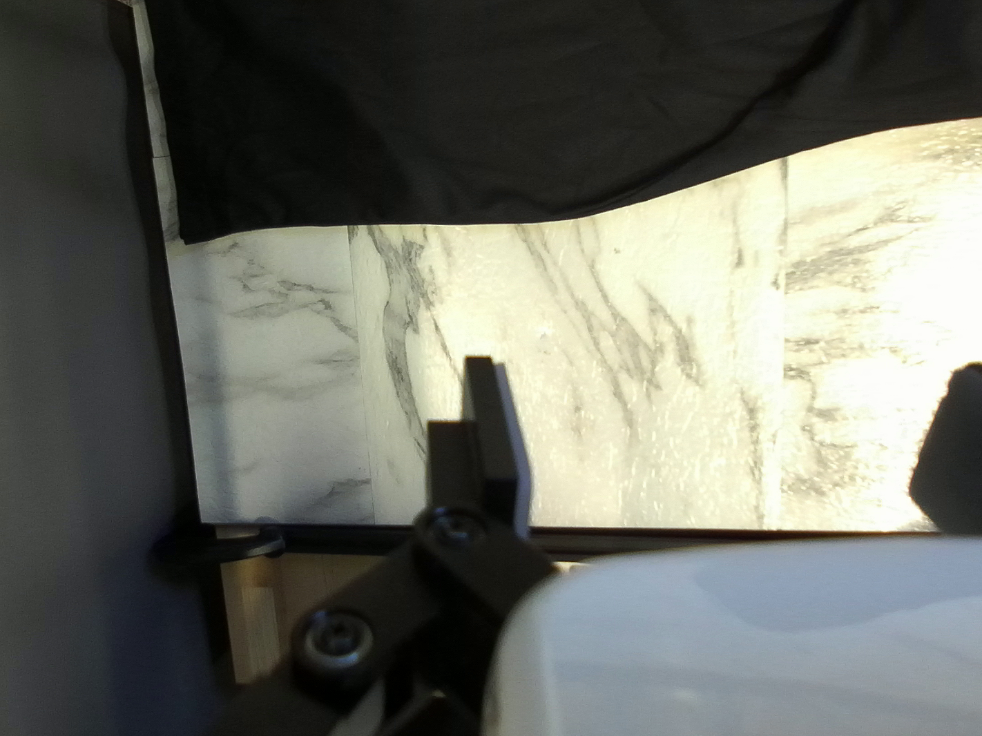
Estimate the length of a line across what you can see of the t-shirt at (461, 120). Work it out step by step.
Real size ≈ 53.9 cm
Edge pixels: (167, 120), (949, 120)
Size in the image = 949 - 167 = 782 px
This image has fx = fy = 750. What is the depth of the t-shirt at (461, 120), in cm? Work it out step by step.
Distance = focal length · real size / size in the image = 750 · 53.9 / 782 = 51.7 cm
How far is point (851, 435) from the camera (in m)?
0.519
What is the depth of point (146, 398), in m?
0.620
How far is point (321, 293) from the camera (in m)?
0.585
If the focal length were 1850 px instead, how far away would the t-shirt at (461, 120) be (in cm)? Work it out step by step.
Distance = focal length · real size / size in the image = 1850 · 53.9 / 782 = 127.5 cm
